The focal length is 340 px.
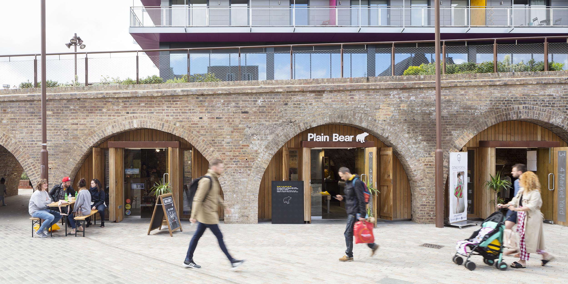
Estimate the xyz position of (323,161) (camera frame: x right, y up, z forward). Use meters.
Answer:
(1.27, -0.63, 10.92)

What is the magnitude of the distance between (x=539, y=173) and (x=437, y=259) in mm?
6666

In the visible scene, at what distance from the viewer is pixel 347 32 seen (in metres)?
16.7

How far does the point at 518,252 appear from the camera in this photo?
5.98 m

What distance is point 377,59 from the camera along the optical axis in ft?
35.0

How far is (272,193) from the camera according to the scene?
9.54 meters

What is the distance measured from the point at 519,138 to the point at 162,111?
10403 millimetres

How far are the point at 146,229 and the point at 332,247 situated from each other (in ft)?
16.0

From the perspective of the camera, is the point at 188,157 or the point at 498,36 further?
the point at 498,36

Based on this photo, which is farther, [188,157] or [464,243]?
[188,157]

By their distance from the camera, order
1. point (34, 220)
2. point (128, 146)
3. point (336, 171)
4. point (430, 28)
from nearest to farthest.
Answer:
point (34, 220) < point (128, 146) < point (336, 171) < point (430, 28)

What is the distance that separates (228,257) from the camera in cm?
519

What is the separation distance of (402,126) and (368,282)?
573cm

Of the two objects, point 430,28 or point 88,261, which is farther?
point 430,28

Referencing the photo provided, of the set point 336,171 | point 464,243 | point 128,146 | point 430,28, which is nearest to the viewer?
point 464,243

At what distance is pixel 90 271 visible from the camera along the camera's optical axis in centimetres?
532

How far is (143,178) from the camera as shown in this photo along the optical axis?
420 inches

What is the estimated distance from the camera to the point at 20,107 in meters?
9.94

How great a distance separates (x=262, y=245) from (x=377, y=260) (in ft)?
7.76

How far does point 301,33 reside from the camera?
16.7 m

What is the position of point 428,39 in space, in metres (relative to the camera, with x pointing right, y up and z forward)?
(7.29, 5.18, 17.38)

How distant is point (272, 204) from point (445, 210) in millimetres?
5094

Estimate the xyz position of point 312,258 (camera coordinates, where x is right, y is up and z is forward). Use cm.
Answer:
(49, -205, 603)
